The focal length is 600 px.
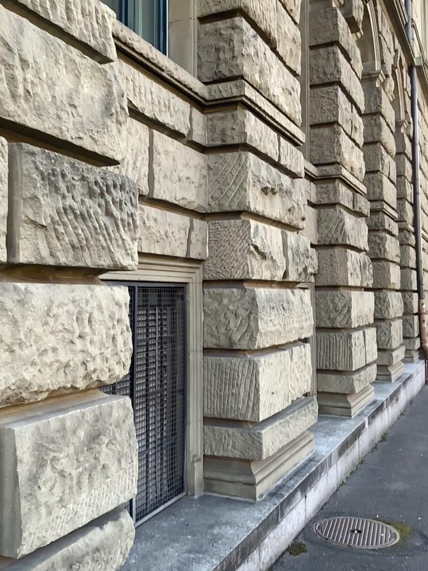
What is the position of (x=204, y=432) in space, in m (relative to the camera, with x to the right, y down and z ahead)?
(-0.07, 1.07, 4.43)

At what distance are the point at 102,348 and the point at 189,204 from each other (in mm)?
1882

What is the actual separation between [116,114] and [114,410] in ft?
4.50

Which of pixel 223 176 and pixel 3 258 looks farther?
pixel 223 176

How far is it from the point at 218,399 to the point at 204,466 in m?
0.51

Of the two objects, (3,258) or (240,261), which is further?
(240,261)

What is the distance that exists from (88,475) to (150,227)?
176cm

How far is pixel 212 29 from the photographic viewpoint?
14.5 feet

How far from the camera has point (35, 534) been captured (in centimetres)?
217

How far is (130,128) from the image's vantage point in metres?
3.55

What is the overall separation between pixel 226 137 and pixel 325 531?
3013 millimetres

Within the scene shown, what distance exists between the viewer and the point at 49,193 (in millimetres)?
2239

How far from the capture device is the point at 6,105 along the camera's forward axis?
6.79 feet

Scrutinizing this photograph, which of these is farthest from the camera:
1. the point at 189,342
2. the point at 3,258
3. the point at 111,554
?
the point at 189,342

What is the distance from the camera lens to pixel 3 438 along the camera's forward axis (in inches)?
81.1

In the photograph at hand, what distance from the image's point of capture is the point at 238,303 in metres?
4.43

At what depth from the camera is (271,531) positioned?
4150mm

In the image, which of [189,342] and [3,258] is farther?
[189,342]

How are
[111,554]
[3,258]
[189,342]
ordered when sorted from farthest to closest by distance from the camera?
[189,342], [111,554], [3,258]

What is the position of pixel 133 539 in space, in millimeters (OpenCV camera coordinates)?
(-452, 1428, 3461)

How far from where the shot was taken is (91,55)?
2.67 meters

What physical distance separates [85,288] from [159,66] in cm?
206

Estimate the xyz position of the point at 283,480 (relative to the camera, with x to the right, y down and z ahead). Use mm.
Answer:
(537, 1517, 4768)
